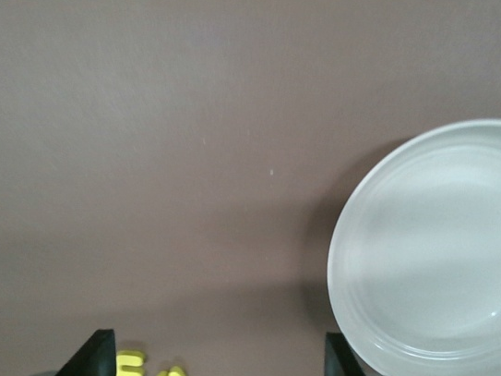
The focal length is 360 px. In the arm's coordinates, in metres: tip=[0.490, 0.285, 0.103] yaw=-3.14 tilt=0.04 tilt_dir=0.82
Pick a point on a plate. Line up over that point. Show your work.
Plate: pixel (434, 252)
Spot straight below the gripper: (235, 266)
Error right in the picture ~ 0.150 m
Error up in the picture ~ 0.011 m
Picture right, in the arm's axes = (cos(yaw), sin(yaw)) = (cos(-3.14), sin(-3.14)) = (-1.000, -0.002)
Picture up, in the arm's axes = (-sin(yaw), cos(yaw)) = (0.002, -1.000)
Move = error right * picture right + error up * picture up = 0.150 * (-1.000, -0.002) + 0.011 * (0.002, -1.000) = (-0.150, -0.011) m
Target = tip + move = (0.490, 0.285) + (-0.150, -0.011) = (0.340, 0.274) m
Length of the move = sqrt((-0.150)**2 + (-0.011)**2) = 0.150 m
Lined up to begin with (within 0.02 m)? 0.150 >= 0.02, so no
